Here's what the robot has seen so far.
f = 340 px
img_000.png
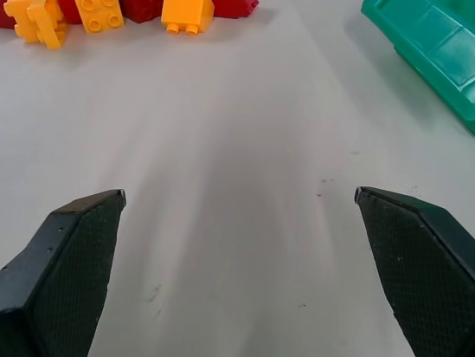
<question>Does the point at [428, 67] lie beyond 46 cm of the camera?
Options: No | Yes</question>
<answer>No</answer>
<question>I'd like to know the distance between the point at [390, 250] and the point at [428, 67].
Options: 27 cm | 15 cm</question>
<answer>15 cm</answer>
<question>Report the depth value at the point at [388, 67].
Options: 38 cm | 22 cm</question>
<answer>22 cm</answer>
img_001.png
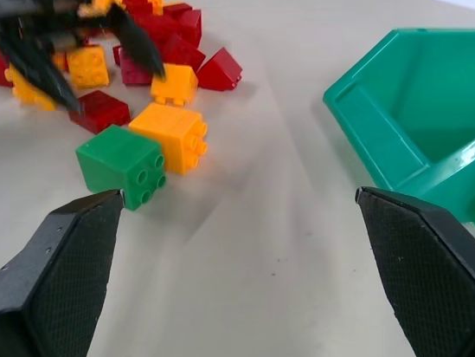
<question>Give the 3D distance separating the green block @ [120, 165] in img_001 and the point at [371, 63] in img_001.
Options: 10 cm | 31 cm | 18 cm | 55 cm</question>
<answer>18 cm</answer>
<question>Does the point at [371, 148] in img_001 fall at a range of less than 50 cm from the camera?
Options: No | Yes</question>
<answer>Yes</answer>
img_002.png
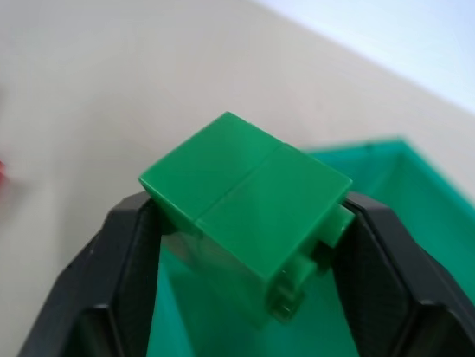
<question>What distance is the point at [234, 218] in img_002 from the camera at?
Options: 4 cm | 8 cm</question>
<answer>8 cm</answer>
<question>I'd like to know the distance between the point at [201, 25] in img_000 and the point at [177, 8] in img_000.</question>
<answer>2 cm</answer>
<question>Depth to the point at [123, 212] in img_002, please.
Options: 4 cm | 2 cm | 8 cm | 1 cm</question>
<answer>8 cm</answer>
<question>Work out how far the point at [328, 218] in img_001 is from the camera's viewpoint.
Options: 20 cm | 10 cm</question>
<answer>20 cm</answer>
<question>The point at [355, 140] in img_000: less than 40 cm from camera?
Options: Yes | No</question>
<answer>Yes</answer>
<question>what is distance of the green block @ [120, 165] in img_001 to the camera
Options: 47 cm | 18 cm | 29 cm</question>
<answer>18 cm</answer>
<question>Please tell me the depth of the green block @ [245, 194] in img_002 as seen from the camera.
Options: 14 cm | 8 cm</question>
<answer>8 cm</answer>
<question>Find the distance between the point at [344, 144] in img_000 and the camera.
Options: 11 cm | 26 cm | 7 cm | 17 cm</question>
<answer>17 cm</answer>
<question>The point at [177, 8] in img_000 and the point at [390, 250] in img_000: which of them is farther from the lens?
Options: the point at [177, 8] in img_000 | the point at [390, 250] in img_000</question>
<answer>the point at [177, 8] in img_000</answer>
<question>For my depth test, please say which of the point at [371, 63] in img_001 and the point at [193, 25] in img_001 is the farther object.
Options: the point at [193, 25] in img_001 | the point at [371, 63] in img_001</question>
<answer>the point at [193, 25] in img_001</answer>
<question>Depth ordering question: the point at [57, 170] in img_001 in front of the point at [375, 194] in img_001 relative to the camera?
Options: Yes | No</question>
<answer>No</answer>
